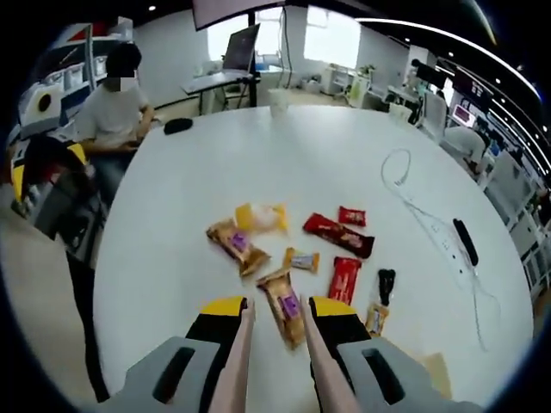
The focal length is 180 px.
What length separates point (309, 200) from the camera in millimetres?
283

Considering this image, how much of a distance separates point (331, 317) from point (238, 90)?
4.338m

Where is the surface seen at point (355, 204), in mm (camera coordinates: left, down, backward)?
(-128, -15, -282)

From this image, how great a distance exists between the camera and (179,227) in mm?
238

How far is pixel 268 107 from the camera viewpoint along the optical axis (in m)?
0.577

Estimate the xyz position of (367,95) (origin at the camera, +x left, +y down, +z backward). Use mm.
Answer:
(-1719, -2298, -2685)

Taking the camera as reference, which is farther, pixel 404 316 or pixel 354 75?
pixel 354 75

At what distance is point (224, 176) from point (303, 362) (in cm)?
30.4

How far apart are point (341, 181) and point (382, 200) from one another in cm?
8.5

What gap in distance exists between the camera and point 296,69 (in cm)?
353.0

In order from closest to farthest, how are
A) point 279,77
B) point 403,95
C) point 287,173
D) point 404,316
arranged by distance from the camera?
1. point 404,316
2. point 287,173
3. point 279,77
4. point 403,95

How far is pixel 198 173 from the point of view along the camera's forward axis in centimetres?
31.8

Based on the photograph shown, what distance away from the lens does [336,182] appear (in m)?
0.315

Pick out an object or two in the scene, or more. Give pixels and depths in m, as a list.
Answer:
- white table (164,232): 0.230 m

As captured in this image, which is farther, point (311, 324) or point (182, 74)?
point (182, 74)

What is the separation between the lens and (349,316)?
7.8 centimetres

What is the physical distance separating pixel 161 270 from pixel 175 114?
360.6cm

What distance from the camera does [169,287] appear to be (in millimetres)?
180
